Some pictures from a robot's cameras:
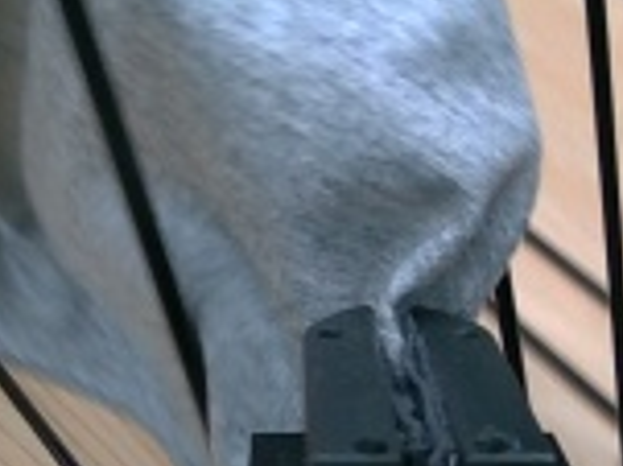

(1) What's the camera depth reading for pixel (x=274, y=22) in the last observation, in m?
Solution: 0.148 m
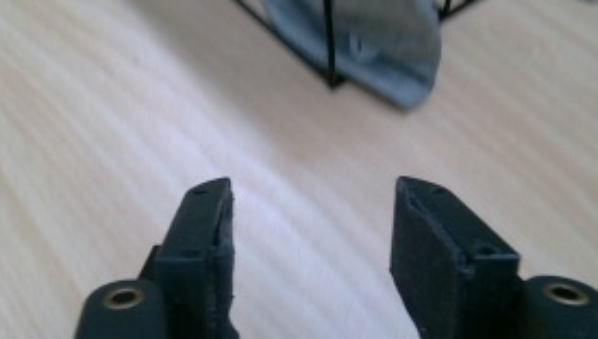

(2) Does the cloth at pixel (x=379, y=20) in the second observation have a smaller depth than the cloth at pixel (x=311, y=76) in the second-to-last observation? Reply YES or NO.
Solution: NO
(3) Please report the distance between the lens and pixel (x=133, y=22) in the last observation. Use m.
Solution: 0.233 m
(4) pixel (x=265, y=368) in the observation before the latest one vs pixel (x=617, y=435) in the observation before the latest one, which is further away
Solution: pixel (x=617, y=435) in the observation before the latest one
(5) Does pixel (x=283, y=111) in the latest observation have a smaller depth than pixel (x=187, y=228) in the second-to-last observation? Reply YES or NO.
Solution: NO
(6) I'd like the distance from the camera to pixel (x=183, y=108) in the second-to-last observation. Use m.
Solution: 0.154 m
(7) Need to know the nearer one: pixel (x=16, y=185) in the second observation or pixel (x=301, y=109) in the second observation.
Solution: pixel (x=16, y=185) in the second observation
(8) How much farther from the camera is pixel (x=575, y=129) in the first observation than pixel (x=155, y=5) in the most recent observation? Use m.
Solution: 0.086 m
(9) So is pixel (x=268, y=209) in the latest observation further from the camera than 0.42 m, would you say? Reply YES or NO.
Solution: NO
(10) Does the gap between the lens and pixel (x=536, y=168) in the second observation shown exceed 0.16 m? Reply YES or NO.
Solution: YES
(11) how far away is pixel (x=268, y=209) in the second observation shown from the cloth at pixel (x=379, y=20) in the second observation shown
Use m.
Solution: 0.101 m
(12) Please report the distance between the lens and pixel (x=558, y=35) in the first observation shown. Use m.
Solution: 0.367 m
